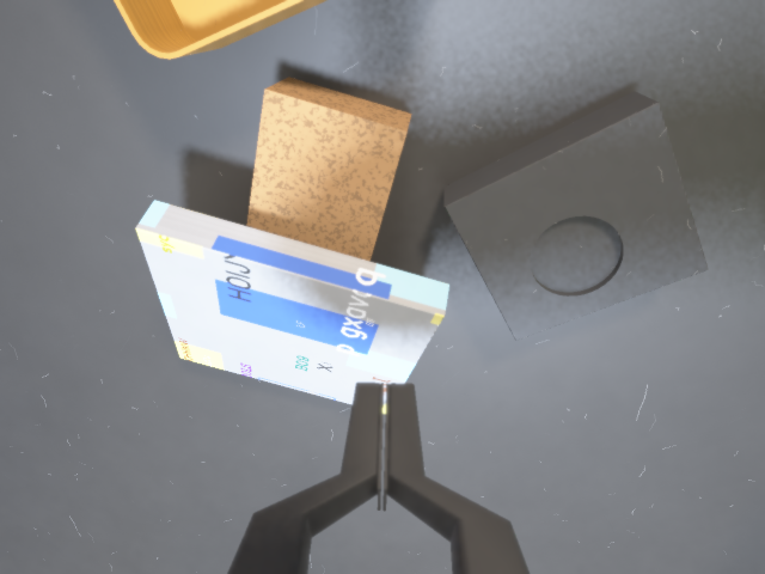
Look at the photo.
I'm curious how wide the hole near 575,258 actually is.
4.0 centimetres
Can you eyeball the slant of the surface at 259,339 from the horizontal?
24 deg
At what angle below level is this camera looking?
59 deg
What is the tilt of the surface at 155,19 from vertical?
0 deg
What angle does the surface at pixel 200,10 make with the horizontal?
0 deg
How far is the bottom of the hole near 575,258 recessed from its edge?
0.4 centimetres
